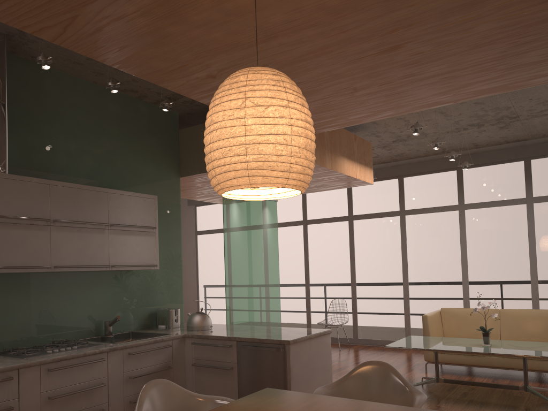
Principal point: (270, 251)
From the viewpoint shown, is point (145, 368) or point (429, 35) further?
point (145, 368)

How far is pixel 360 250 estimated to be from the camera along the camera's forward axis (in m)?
9.03

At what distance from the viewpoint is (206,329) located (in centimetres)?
477

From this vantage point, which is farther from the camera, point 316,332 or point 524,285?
point 524,285

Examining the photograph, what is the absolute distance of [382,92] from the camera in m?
3.56

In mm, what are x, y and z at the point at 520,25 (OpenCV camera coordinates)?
(1394, -1257, 2634)

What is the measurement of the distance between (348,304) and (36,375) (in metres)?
6.63

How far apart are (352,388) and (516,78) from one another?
2.48m

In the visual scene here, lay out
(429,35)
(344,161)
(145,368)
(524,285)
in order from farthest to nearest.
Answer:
(524,285), (344,161), (145,368), (429,35)

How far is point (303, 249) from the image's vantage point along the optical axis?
32.0 feet

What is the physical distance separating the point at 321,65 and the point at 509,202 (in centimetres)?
577

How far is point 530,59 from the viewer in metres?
3.08

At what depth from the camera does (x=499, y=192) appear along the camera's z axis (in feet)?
25.2

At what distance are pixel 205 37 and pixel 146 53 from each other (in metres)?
0.41

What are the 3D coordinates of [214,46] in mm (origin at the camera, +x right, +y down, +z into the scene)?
(-324, -1193, 2755)

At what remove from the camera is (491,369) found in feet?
21.5

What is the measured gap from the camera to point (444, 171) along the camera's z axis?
8.17m

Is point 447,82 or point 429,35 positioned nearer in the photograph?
point 429,35

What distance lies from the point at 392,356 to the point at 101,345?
5192 mm

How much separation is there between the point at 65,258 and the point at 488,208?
260 inches

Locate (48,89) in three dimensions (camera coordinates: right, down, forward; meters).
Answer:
(-2.01, -1.47, 4.28)

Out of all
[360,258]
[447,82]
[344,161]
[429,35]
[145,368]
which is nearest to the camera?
[429,35]

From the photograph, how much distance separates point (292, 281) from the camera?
987cm
